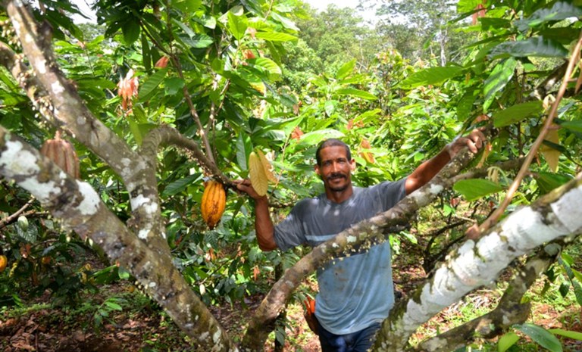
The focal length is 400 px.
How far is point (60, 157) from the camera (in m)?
0.823
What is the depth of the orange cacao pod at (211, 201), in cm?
140.9
